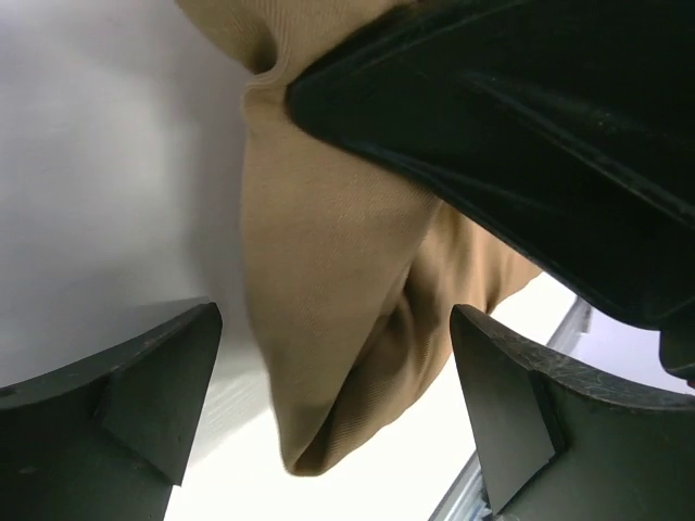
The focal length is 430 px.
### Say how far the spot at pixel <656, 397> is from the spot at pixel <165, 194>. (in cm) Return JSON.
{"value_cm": 13.0}

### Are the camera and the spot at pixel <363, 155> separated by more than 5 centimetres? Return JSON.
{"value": true}

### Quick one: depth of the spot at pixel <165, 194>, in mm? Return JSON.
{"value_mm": 130}

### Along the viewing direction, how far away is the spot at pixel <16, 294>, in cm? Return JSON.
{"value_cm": 10.6}

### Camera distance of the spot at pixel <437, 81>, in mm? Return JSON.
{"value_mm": 69}

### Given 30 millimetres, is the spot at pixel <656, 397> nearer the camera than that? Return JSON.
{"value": false}

